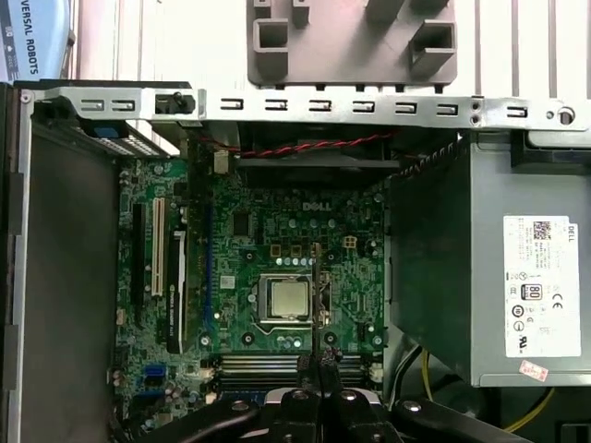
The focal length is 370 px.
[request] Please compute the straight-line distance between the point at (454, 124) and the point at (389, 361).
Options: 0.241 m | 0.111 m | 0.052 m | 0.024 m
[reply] 0.241 m
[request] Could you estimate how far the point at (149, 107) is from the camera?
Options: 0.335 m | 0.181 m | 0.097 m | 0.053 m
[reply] 0.181 m
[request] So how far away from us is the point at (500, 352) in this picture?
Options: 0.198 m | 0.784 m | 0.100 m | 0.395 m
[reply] 0.198 m
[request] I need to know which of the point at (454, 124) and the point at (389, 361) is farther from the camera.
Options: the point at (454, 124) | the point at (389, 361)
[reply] the point at (389, 361)
